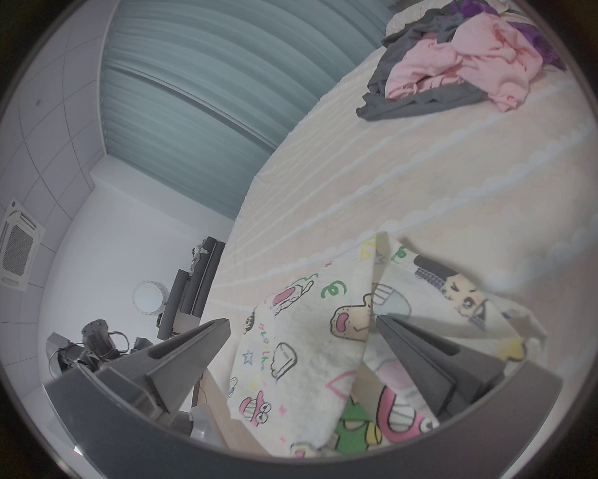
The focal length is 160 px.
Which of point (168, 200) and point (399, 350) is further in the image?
point (168, 200)

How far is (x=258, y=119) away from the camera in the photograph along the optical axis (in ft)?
4.071

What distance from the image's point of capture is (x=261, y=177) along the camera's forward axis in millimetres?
1069

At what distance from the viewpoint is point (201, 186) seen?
6.645 feet

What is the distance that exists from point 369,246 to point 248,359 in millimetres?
213

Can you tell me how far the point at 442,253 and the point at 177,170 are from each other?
2633 mm

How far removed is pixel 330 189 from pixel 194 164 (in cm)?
213.4

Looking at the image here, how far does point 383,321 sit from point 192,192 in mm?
2782

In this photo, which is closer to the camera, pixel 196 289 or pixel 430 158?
pixel 430 158

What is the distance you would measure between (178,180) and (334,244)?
266.5cm

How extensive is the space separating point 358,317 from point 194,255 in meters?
2.721

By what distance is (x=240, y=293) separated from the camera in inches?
17.45

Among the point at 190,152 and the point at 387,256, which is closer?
the point at 387,256

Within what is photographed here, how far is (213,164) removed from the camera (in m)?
1.690

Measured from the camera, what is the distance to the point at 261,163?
1.644m

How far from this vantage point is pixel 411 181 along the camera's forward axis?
0.154 meters

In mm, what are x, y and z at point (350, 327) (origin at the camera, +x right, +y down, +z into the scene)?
(36, 60, 100)

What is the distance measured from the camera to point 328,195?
0.284m

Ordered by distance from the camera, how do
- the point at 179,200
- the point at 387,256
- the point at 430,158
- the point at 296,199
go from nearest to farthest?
the point at 387,256, the point at 430,158, the point at 296,199, the point at 179,200

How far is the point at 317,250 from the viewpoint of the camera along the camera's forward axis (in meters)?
0.242

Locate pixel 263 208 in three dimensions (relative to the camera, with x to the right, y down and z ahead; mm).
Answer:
(-137, -127, 628)

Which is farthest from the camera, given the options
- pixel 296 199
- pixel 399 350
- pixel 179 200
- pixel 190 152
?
pixel 179 200

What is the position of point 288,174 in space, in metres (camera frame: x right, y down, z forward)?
(-0.034, -0.235, 0.555)
